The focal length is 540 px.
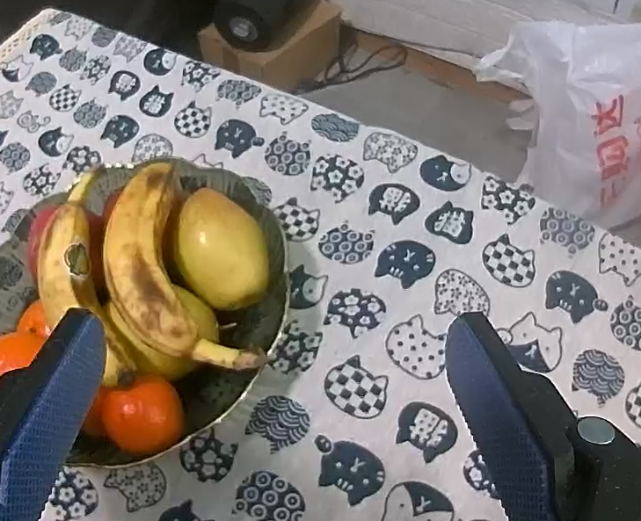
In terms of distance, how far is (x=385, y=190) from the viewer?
0.406 m

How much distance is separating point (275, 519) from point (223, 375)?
0.103 m

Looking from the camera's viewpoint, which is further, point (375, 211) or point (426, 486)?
point (375, 211)

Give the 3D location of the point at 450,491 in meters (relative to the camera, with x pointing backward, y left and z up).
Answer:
(-0.304, -0.080, -0.142)

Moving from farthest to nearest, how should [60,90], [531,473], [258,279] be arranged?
[60,90] > [258,279] > [531,473]

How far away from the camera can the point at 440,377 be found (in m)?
0.334

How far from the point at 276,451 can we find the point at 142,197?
175mm

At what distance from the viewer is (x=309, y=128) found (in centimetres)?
43.7

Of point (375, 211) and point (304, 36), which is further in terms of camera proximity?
point (304, 36)

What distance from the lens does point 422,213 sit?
38.6 centimetres

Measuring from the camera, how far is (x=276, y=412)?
325 millimetres

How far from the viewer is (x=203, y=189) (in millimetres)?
357

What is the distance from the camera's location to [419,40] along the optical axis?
957 mm

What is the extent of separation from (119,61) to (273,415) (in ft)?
1.329

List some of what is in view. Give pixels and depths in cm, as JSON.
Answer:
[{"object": "bench", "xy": [608, 403], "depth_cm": 32.2}]

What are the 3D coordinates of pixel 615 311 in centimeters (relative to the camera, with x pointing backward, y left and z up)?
(-34.4, -20.9, -4.2)

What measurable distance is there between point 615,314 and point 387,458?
0.187 metres

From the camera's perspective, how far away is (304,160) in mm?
429
